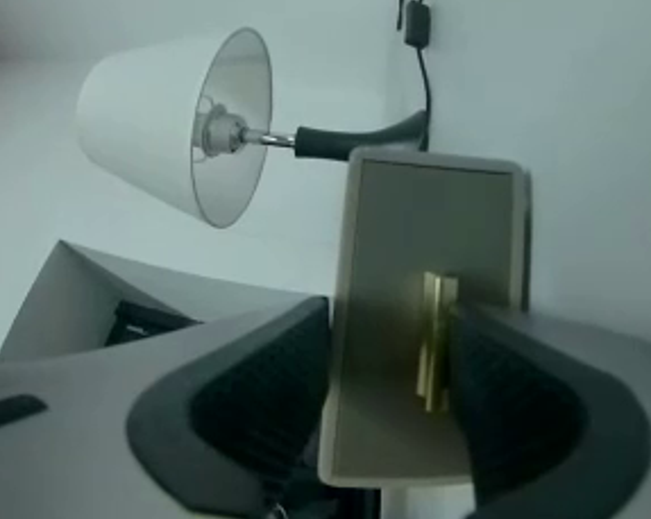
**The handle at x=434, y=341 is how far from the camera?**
About 11.5 cm.

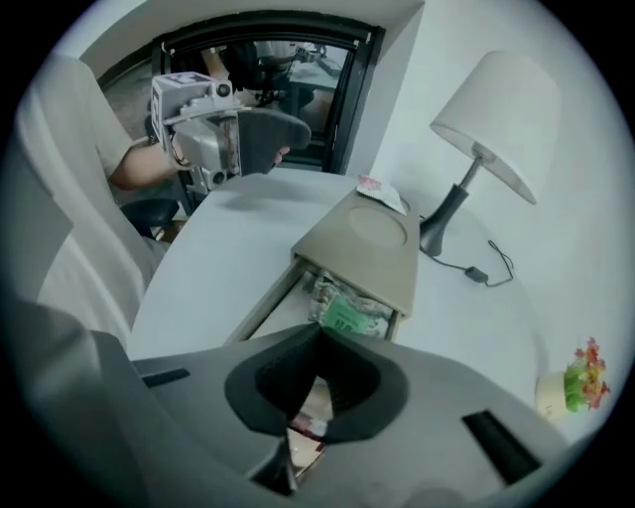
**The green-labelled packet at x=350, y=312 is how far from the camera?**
About 11.5 cm.

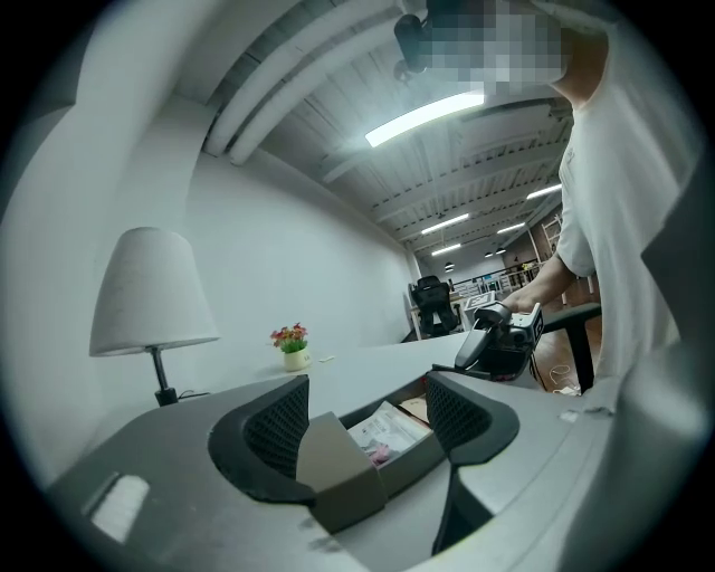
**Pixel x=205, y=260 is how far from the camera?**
About 84.7 cm.

